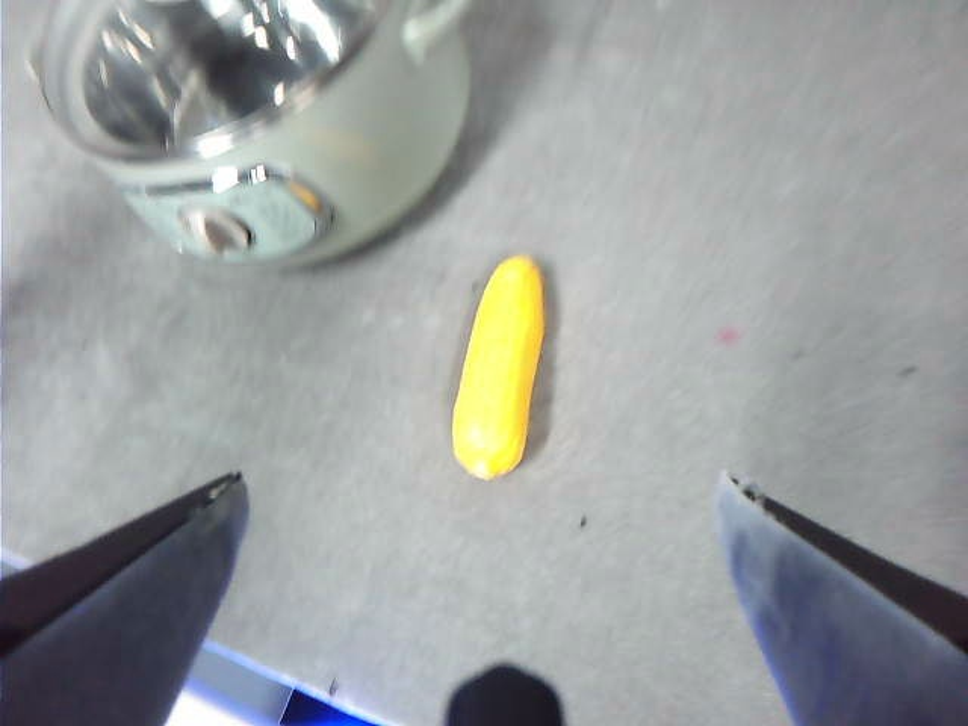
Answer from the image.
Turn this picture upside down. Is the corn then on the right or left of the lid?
Left
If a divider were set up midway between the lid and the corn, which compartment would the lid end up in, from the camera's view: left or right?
Left
